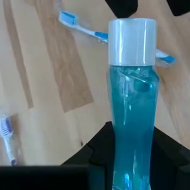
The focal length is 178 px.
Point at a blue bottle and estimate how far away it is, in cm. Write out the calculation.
Pixel: (132, 104)
Endpoints: (111, 107), (155, 107)
Apparent size = 155 - 111 = 44 px
True size ≈ 2.1 cm
Depth = focal length · true size / apparent size = 178 · 2.1 / 44 = 8.5 cm
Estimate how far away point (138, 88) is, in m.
0.077
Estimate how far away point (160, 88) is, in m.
0.232
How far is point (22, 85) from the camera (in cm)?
27.4
